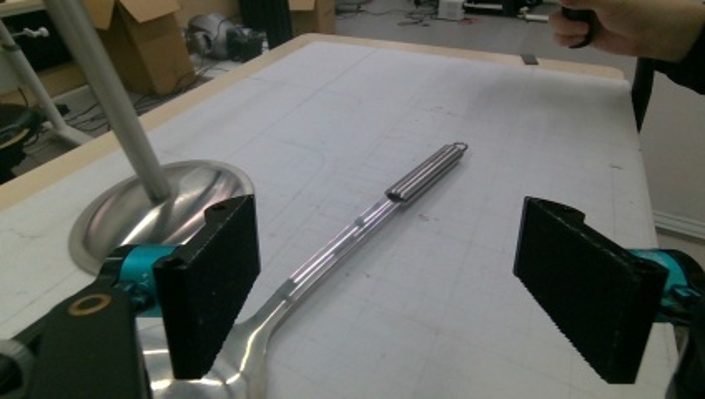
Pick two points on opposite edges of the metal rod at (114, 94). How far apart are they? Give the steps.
True size ≈ 1.7 cm
Edge pixels: (101, 102), (124, 89)
Size in pixels = √((124 − 101)² + (102 − 89)²) = 26 px
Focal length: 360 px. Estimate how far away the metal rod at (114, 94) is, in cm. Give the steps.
Depth = focal length × true size ÷ size in pixels = 360 × 1.7 ÷ 26 = 23.5 cm
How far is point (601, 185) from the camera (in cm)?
31.8
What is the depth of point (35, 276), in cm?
26.2
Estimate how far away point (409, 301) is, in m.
0.234
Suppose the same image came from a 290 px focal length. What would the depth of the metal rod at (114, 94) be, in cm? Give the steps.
Depth = focal length × true size ÷ size in pixels = 290 × 1.7 ÷ 26 = 19.0 cm
